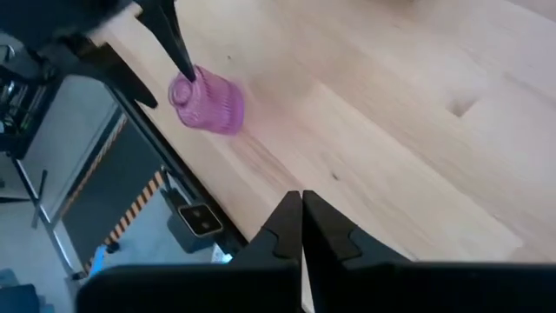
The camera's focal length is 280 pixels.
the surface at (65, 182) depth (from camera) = 179.9 cm
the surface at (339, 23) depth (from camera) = 29.2 cm
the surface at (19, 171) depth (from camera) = 204.8 cm
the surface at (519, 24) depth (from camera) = 22.5 cm
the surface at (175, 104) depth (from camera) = 28.2 cm
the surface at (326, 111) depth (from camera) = 29.3 cm
